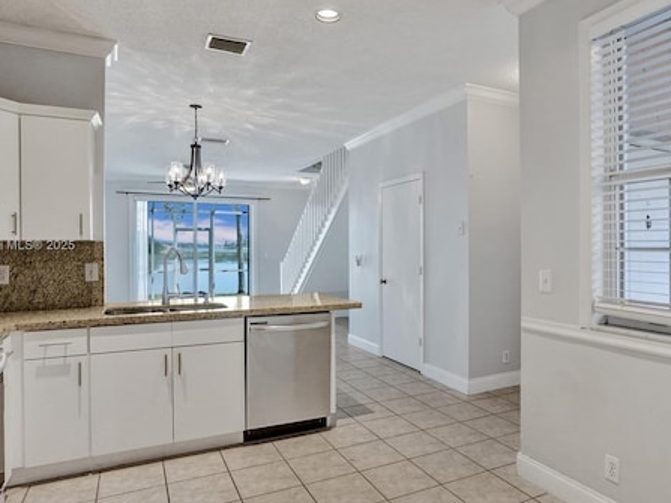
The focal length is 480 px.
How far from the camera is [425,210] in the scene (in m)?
4.82

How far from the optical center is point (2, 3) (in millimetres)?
2843

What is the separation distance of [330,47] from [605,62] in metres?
1.82

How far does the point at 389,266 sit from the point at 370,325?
0.92 metres

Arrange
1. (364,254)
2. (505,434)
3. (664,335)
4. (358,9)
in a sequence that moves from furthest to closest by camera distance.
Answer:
(364,254) > (505,434) > (358,9) > (664,335)

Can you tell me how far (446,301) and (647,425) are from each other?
8.40 ft

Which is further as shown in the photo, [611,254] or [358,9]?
[358,9]

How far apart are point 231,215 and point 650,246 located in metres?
8.96

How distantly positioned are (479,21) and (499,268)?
223cm

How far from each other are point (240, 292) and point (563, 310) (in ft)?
27.8

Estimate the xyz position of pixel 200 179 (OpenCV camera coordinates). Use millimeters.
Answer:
(-1404, -758, 5085)

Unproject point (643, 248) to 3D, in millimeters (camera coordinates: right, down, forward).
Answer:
(1405, -14, 2095)

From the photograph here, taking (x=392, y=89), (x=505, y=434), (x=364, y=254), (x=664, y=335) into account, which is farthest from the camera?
(x=364, y=254)

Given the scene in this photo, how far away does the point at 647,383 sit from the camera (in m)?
1.99

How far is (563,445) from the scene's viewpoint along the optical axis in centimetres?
242

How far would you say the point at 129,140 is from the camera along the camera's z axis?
630 centimetres

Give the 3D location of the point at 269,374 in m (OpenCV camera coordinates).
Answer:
(-0.45, 0.84, 3.32)

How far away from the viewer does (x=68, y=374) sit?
2863mm

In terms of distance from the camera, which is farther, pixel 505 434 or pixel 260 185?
pixel 260 185

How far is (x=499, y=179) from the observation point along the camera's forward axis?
4.36 m

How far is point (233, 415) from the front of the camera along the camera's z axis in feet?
10.6

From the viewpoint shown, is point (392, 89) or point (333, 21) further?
point (392, 89)

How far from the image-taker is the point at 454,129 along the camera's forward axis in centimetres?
438
